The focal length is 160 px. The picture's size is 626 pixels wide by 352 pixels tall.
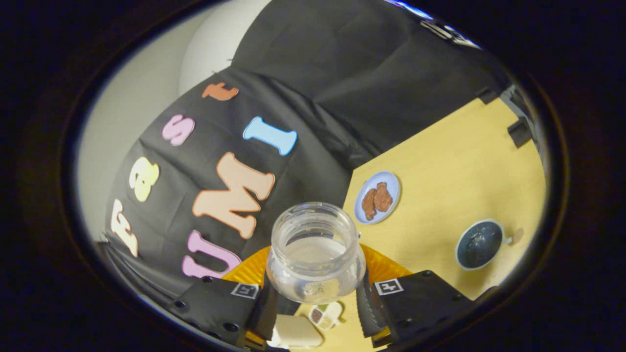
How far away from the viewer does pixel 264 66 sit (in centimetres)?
87.5

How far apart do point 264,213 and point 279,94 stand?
0.924m

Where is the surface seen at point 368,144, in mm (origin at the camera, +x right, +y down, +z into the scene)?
(340, -287, 1012)

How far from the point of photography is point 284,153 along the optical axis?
77.7cm

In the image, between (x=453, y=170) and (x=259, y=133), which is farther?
(x=259, y=133)

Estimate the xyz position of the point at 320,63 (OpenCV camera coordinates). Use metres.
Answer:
(0.022, -0.866, 0.748)

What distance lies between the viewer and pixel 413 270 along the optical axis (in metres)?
0.231

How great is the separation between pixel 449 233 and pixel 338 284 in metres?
0.275

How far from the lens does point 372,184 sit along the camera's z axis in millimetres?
538

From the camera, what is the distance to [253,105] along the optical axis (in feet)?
2.805

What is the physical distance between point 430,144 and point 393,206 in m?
0.240

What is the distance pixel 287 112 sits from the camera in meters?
0.883

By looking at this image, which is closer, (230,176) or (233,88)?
(230,176)

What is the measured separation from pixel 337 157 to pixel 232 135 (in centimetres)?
59.6

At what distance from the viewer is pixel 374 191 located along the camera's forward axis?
1.664ft

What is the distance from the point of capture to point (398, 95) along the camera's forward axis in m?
0.717

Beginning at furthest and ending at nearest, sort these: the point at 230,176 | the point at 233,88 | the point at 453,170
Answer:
the point at 233,88 → the point at 230,176 → the point at 453,170

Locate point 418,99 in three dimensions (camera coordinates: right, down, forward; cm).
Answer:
(58.6, -54.8, 66.4)

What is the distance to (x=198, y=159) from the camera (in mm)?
619

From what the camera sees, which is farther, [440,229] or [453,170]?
[453,170]

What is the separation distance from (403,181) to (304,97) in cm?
96.3

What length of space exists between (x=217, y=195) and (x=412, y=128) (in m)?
1.177

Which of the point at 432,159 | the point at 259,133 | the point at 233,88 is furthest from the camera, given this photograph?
the point at 233,88
